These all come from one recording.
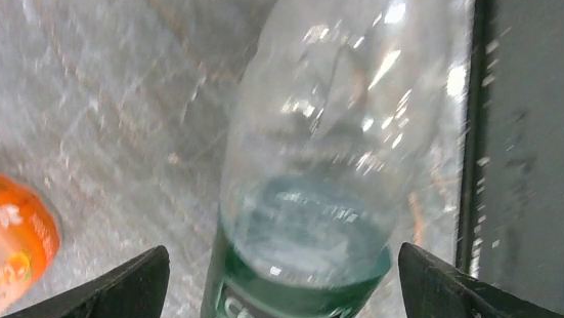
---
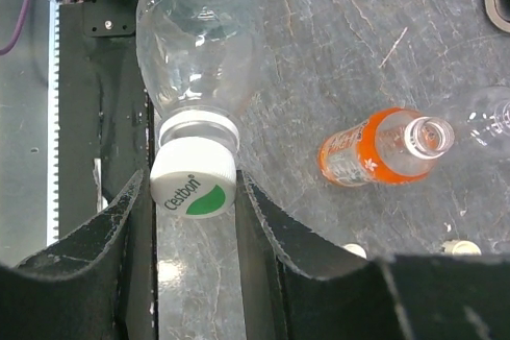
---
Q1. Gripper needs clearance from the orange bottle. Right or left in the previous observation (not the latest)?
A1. right

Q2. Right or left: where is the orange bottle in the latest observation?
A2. right

